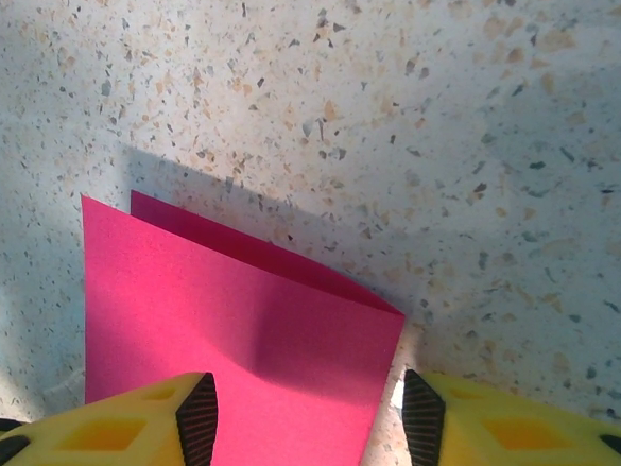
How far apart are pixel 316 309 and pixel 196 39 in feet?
0.25

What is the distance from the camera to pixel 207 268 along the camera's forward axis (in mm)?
109

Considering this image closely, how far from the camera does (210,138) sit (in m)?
0.11

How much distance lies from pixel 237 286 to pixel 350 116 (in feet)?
0.17

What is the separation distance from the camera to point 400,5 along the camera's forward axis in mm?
83

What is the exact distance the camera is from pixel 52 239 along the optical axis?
0.16 meters

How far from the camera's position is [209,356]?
0.12 meters

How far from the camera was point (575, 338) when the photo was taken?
0.261ft

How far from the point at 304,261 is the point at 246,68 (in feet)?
0.16

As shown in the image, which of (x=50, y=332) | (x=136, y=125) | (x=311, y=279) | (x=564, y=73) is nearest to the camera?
(x=564, y=73)

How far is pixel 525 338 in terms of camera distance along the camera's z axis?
8.4 centimetres

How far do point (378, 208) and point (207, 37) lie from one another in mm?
62

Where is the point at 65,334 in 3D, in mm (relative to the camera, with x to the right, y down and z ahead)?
(-100, 42, 167)

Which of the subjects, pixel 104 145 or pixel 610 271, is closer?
pixel 610 271

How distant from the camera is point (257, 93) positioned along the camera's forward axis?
102mm

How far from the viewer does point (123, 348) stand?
0.427 ft

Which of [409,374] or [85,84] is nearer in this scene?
[409,374]

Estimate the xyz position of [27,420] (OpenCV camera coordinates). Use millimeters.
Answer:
(-140, 93, 199)

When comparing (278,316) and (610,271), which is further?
(278,316)

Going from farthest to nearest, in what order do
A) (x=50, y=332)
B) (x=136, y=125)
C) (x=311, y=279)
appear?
1. (x=50, y=332)
2. (x=136, y=125)
3. (x=311, y=279)

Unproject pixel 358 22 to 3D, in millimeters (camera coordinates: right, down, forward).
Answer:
(10, -44, 88)

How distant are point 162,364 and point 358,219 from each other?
0.250ft
